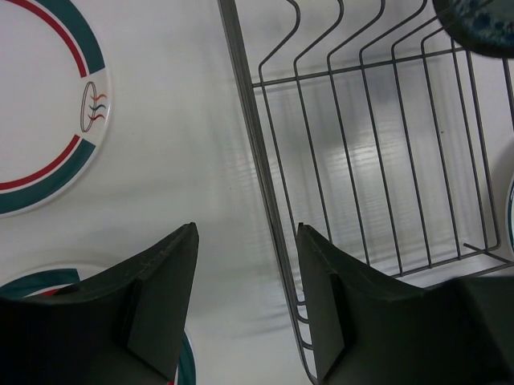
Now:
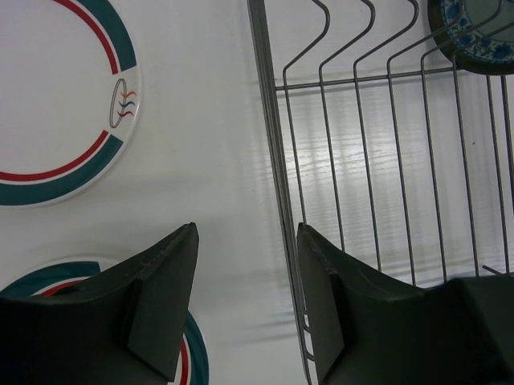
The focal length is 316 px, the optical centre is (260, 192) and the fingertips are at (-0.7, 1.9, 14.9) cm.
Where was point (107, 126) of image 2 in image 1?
[78, 130]
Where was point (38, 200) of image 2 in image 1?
[9, 209]
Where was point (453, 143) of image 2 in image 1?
[427, 130]
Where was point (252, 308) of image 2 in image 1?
[243, 303]
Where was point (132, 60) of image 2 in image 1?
[101, 63]
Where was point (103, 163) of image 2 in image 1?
[75, 169]
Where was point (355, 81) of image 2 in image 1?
[330, 74]
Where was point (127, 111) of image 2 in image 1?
[98, 115]
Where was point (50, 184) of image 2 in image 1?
[21, 193]
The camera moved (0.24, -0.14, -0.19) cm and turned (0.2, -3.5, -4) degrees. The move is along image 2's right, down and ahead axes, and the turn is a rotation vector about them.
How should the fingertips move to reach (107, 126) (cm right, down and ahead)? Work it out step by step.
Match in image 1: (78, 130)
Lens distortion: small
Without the rotation = (78, 130) rotated by (-0.2, 3.5, 4) degrees = (107, 122)
Disparity in y = 122 - 126 = -4 px, too small to triangulate
Depth by eye ≈ 25.9 cm
Right of the camera ≈ -12.7 cm
Down from the camera ≈ -5.5 cm
From the fingertips = (right, down, depth) - fingertips = (-12.7, -5.5, 25.9) - (-0.7, 1.9, 14.9) = (-12.0, -7.4, 11.0) cm
Would the fingertips close on that exact spot? no
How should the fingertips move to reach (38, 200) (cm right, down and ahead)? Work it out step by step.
Match in image 1: (9, 209)
Lens distortion: small
Without the rotation = (9, 209) rotated by (-0.2, 3.5, 4) degrees = (38, 193)
Disparity in y = 193 - 200 = -7 px, too small to triangulate
Depth by eye ≈ 25.7 cm
Right of the camera ≈ -18.2 cm
Down from the camera ≈ 0.6 cm
From the fingertips = (right, down, depth) - fingertips = (-18.2, 0.6, 25.7) - (-0.7, 1.9, 14.9) = (-17.5, -1.3, 10.8) cm
Would the fingertips close on that exact spot? no
